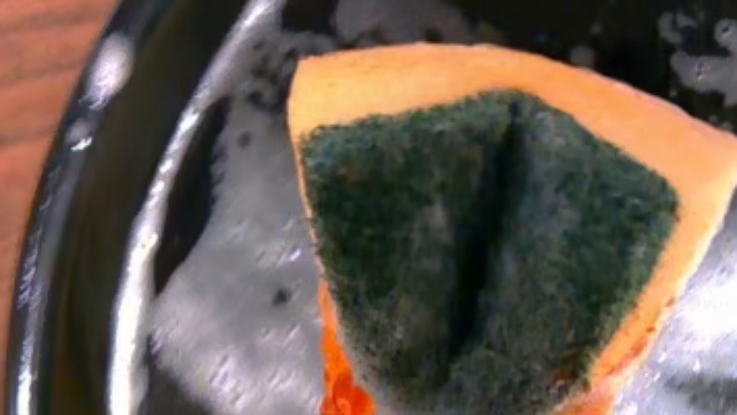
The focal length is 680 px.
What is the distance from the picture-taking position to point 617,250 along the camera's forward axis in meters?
0.07

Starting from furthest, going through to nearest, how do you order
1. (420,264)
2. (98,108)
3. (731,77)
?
(98,108)
(731,77)
(420,264)

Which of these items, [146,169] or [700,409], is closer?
[700,409]

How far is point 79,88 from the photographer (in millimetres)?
145

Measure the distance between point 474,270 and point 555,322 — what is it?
11mm

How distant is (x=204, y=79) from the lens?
0.493 feet

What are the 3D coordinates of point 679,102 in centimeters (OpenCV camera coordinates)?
(6.0, -2.0, 12.4)

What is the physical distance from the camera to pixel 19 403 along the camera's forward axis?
0.17m

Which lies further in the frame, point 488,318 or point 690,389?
point 690,389

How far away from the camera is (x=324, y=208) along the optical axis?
0.08 meters

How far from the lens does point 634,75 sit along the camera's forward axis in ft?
0.41

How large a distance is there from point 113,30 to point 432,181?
0.313 feet

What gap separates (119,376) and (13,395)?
0.02 metres

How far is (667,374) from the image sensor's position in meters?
0.13

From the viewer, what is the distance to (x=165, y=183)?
0.16 m

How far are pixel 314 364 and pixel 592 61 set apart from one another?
0.296ft

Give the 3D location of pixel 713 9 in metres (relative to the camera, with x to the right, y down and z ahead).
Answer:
(0.065, -0.038, 0.120)

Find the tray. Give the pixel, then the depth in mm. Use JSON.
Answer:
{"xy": [94, 291], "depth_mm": 165}
